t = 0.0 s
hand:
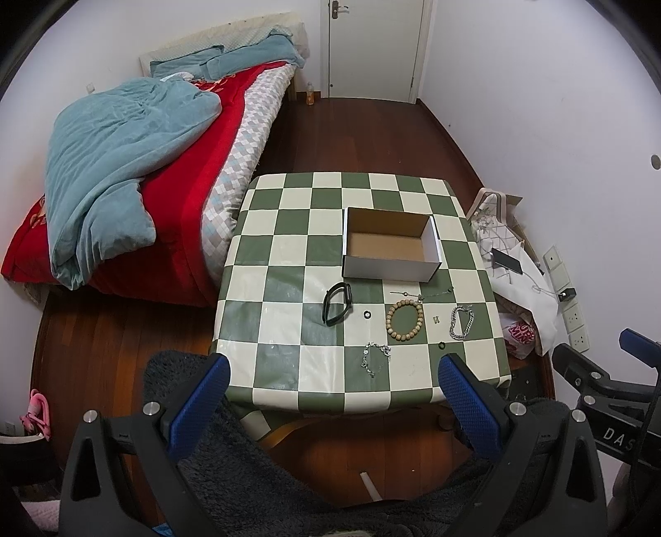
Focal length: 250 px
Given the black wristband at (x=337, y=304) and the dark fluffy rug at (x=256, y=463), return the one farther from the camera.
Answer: The black wristband.
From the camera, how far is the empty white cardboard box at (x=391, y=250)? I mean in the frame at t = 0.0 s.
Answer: 531 millimetres.
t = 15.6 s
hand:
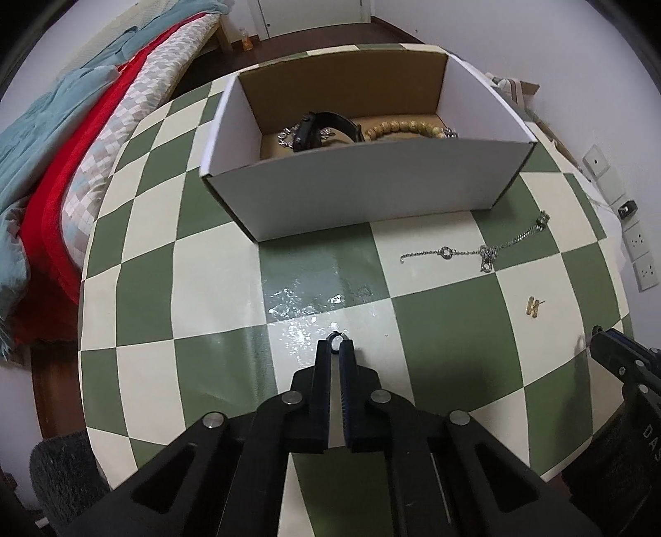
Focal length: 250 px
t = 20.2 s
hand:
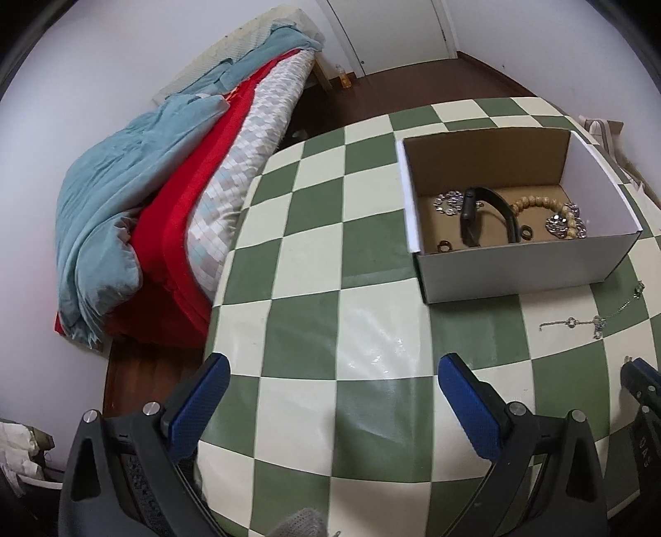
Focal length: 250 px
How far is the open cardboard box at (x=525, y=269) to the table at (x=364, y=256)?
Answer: 144 millimetres.
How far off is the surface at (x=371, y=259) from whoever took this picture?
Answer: 232 millimetres.
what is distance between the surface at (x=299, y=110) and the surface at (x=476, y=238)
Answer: 2056 millimetres.
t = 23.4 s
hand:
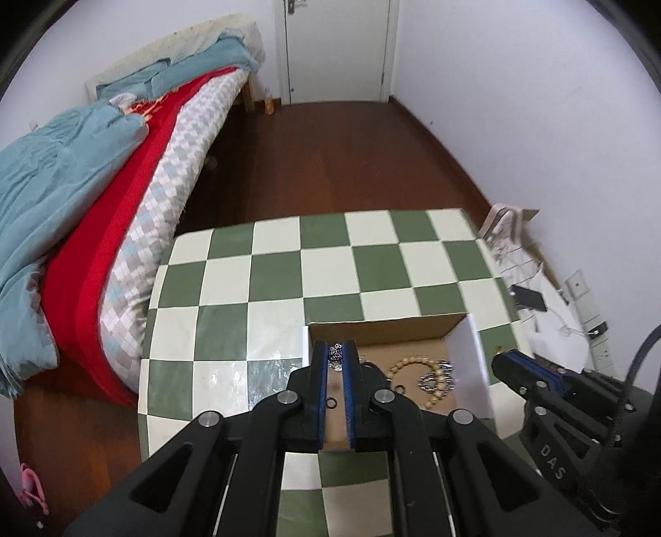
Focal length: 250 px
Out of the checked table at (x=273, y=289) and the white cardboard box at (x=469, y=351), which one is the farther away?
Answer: The checked table.
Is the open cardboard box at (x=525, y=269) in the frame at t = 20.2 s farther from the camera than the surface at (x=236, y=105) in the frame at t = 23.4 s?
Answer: Nope.
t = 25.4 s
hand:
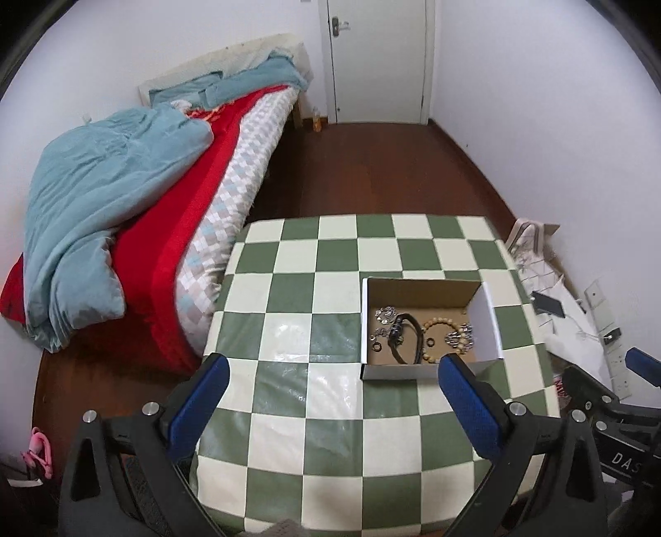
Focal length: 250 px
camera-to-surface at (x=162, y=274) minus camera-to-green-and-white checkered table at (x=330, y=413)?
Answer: 97 millimetres.
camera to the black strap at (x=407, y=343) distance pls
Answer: 356 millimetres.
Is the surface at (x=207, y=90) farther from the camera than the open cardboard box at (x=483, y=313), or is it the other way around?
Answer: The surface at (x=207, y=90).
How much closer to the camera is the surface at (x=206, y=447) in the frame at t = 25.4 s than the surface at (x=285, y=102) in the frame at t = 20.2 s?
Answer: 409 millimetres.
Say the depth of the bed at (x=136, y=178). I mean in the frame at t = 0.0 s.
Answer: 527 millimetres.
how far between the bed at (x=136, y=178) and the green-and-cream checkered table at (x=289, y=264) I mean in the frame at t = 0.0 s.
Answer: 547 millimetres.
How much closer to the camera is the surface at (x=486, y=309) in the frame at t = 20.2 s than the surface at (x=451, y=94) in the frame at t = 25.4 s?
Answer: 1225 millimetres.
